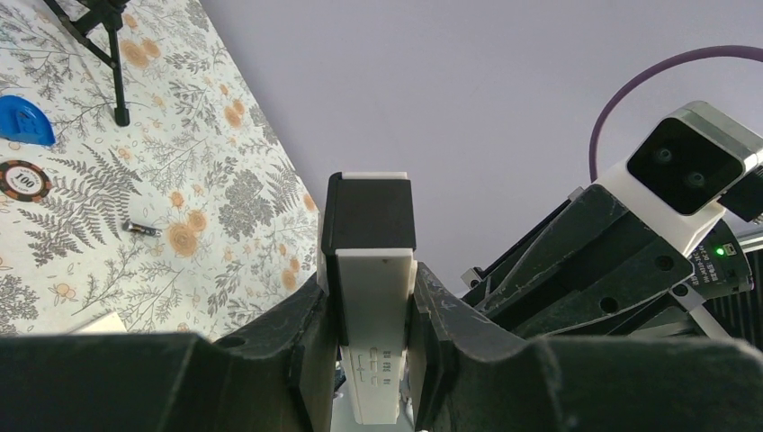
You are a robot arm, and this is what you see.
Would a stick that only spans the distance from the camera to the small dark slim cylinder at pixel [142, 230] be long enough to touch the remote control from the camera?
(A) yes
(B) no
A
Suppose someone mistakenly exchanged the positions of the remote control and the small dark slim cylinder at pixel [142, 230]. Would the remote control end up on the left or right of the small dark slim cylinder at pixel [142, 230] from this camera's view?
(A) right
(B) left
B
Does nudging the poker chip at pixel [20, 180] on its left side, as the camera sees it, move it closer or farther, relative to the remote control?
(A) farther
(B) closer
B
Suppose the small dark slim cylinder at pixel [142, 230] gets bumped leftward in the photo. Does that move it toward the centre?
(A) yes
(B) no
B
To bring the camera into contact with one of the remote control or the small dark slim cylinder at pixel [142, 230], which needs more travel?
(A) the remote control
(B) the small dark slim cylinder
B
